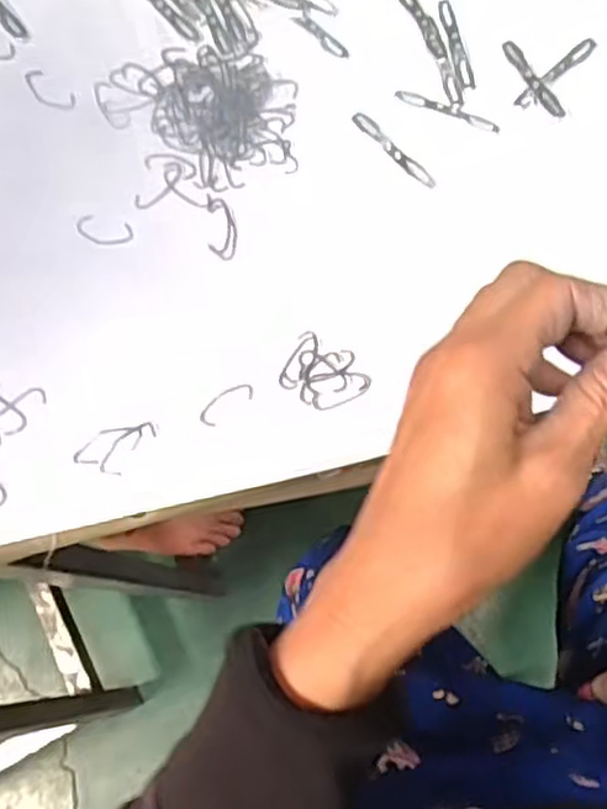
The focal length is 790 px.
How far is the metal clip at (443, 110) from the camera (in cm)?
48.9
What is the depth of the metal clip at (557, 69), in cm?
49.3
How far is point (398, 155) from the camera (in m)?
0.479
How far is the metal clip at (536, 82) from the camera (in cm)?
48.9
